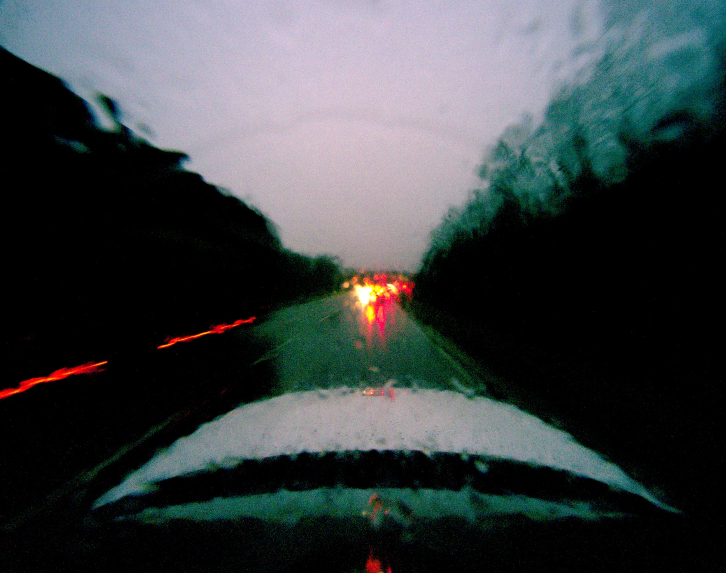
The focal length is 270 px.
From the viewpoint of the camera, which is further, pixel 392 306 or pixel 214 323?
pixel 392 306

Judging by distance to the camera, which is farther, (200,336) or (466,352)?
(466,352)

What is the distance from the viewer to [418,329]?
9562mm

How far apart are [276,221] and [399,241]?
26636 millimetres

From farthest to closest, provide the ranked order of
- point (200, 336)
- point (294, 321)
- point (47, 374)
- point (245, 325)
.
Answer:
1. point (294, 321)
2. point (245, 325)
3. point (200, 336)
4. point (47, 374)

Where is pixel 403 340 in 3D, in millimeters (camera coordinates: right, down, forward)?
(4441, 6815, 33713)

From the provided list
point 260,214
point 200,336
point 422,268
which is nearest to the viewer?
point 200,336

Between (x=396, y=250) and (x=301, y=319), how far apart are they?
23453 mm

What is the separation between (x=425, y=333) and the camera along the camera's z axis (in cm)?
887

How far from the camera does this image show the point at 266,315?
8.07 meters

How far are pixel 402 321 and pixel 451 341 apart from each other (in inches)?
1046

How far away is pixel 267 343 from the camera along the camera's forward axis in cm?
708

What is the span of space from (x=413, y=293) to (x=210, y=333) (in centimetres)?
2987

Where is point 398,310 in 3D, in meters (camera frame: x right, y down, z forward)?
(3.83, 3.25, 34.32)

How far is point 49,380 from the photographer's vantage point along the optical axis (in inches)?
107

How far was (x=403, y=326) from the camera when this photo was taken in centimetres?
3398

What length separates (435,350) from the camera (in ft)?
21.9

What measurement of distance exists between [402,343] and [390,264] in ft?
31.9

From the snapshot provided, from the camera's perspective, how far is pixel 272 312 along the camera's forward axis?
8.47 m

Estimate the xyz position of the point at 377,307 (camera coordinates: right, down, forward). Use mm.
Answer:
(962, 2142, 26207)

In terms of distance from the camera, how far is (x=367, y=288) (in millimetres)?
71524

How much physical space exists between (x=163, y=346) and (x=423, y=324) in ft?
27.9

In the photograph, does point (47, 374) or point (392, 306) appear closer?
point (47, 374)
